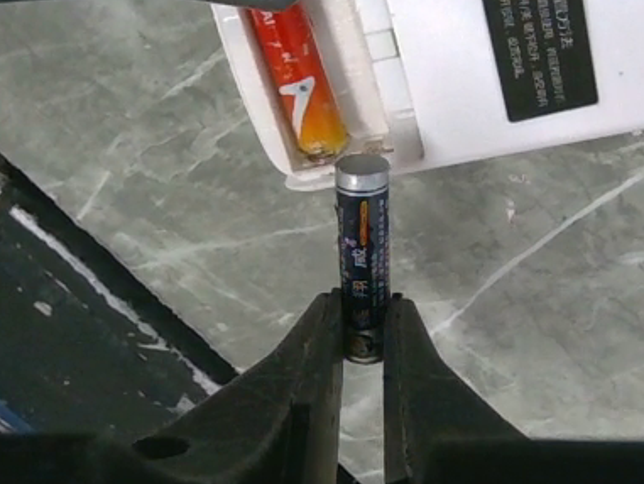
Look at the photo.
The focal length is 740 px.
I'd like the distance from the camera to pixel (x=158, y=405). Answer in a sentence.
The depth of pixel (x=158, y=405) is 221 mm.
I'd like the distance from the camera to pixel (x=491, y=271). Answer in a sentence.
The depth of pixel (x=491, y=271) is 177 mm.
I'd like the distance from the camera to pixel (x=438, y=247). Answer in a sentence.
The depth of pixel (x=438, y=247) is 176 mm.
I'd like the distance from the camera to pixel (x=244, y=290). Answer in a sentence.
The depth of pixel (x=244, y=290) is 193 mm.
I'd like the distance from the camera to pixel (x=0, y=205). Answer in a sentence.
The depth of pixel (x=0, y=205) is 191 mm.
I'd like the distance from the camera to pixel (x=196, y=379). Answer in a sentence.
The depth of pixel (x=196, y=379) is 212 mm.
